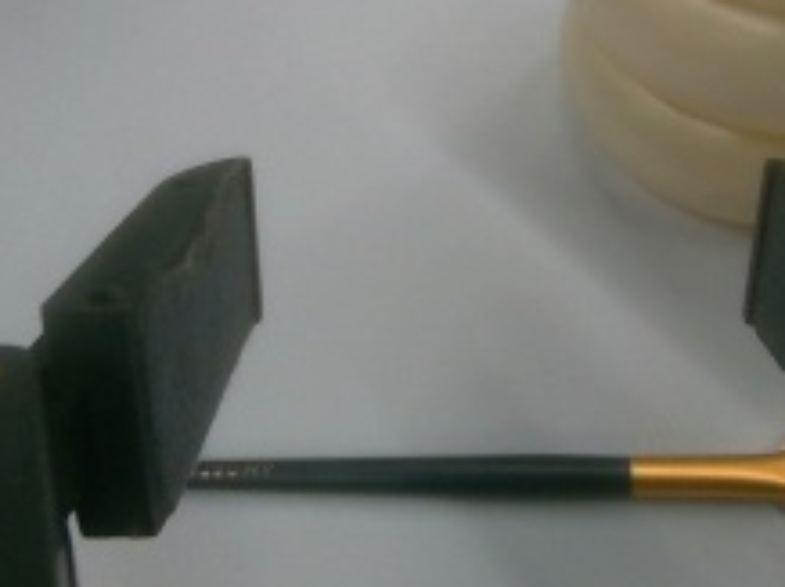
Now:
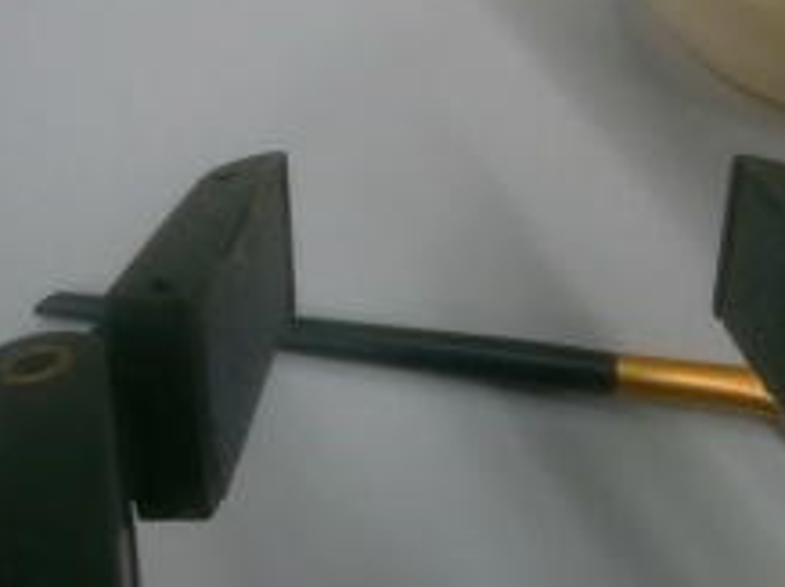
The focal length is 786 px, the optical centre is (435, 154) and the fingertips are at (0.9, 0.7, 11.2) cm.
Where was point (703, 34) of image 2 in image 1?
[661, 173]
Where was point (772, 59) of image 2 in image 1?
[723, 186]
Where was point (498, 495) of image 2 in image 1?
out of view
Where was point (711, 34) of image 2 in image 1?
[667, 172]
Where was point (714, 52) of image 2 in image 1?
[673, 188]
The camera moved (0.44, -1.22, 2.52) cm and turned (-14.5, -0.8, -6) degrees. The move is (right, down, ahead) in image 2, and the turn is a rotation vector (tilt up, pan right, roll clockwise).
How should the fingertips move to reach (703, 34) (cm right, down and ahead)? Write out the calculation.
In image 1: (661, 173)
Lens distortion: small
Without the rotation = (661, 173) rotated by (14.5, 0.8, 6) degrees = (686, -4)
Parallax in y = -4 - 34 = -38 px
Pixels from centre = -4 - 154 = -158 px
Depth = (focal length * move down - pixels from centre * move ahead) / parallax = (786 * (-1.22) - (-158) * 2.52) / (-38) = (-958.92 - (-398.16)) / (-38) = -560.76 / (-38) = 14.8 cm
Right of the camera = (x - centre x) * depth / focal length = (703 - 435) * 14.8 / 786 = 5.0 cm
Down from the camera = (y - centre y) * depth / focal length = (34 - 154) * 14.8 / 786 = -2.3 cm
Offset = (right, down, depth) - fingertips = (5.0, -2.3, 14.8) - (0.9, 0.7, 11.2) = (4.1, -3.0, 3.6) cm
Would closing now pinch that exact spot? no
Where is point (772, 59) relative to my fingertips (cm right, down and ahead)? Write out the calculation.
In image 1: (723, 186)
Lens distortion: small
Without the rotation = (723, 186) rotated by (14.5, 0.8, 6) degrees = (746, 16)
Parallax in y = 16 - 59 = -43 px
Pixels from centre = 16 - 154 = -138 px
Depth = (focal length * move down - pixels from centre * move ahead) / parallax = (786 * (-1.22) - (-138) * 2.52) / (-43) = (-958.92 - (-347.76)) / (-43) = -611.16 / (-43) = 14.2 cm
Right of the camera = (x - centre x) * depth / focal length = (772 - 435) * 14.2 / 786 = 6.1 cm
Down from the camera = (y - centre y) * depth / focal length = (59 - 154) * 14.2 / 786 = -1.7 cm
Offset = (right, down, depth) - fingertips = (6.1, -1.7, 14.2) - (0.9, 0.7, 11.2) = (5.2, -2.4, 3.0) cm
Would closing now pinch that exact spot? no
